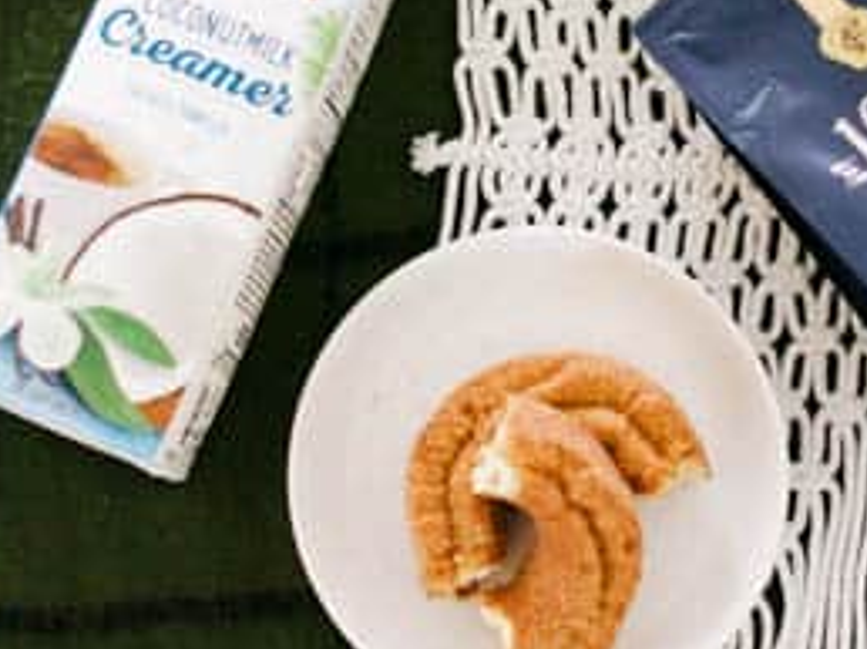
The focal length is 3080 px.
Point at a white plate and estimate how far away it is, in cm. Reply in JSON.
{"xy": [475, 337], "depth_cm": 87.5}
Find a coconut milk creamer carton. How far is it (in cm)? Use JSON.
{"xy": [199, 99], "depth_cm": 84.8}
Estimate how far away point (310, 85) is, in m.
0.850
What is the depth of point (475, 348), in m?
0.875
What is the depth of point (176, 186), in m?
0.847
